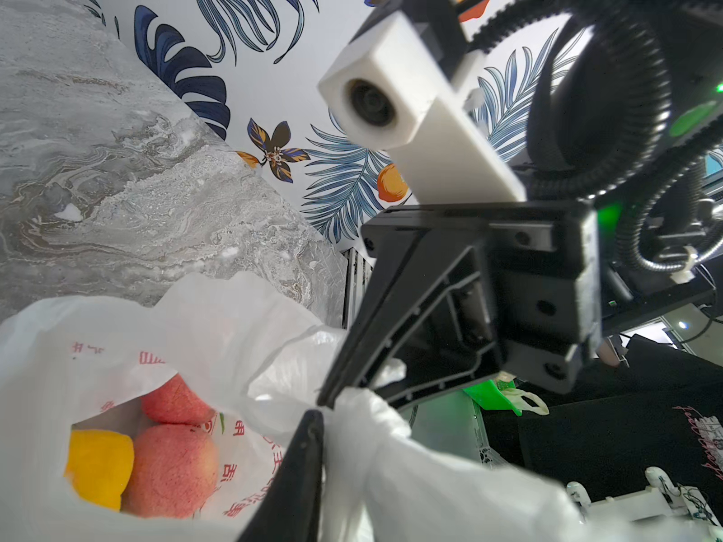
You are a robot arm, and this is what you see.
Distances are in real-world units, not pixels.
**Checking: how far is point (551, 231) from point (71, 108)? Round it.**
19 inches.

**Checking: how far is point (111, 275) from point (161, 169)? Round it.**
7 inches.

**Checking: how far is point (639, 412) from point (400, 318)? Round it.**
53 inches.

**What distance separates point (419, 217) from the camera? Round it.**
6 inches.

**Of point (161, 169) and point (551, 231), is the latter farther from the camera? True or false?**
False.

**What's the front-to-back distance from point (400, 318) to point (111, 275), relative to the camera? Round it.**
7 inches.

